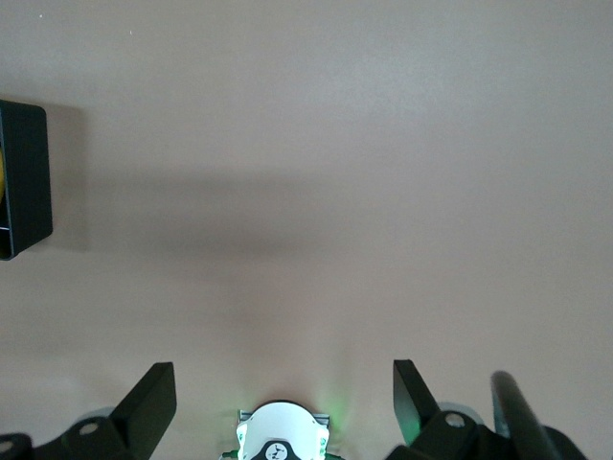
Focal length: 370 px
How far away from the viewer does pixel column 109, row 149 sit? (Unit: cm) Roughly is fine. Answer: Depth: 62 cm.
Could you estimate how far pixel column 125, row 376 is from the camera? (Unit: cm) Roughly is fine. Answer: 75 cm from the camera.
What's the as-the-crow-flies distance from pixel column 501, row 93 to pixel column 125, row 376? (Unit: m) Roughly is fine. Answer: Straight line: 0.86 m.
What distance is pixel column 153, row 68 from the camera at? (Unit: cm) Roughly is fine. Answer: The depth is 58 cm.
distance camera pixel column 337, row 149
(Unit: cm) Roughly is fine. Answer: About 60 cm.
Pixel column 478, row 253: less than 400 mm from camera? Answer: no
